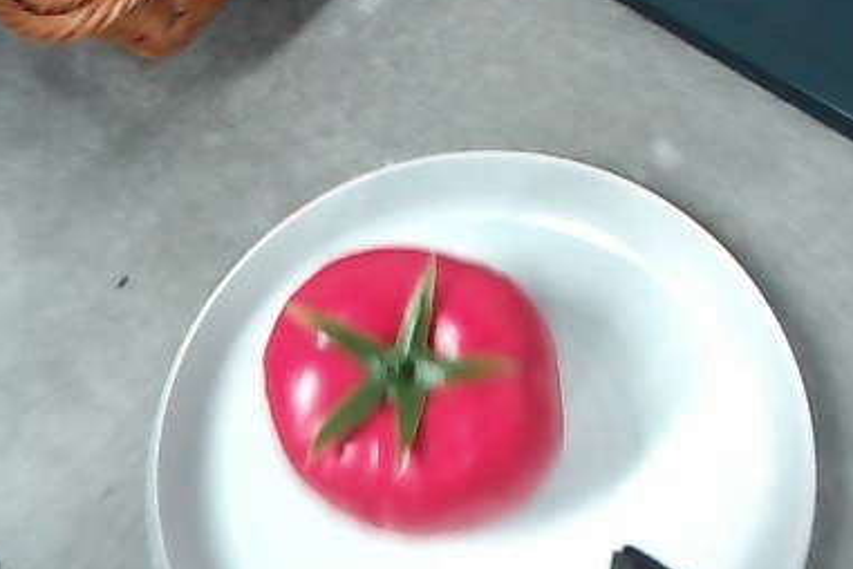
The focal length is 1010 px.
The span of the tomato from edge to edge is 7.5 centimeters.
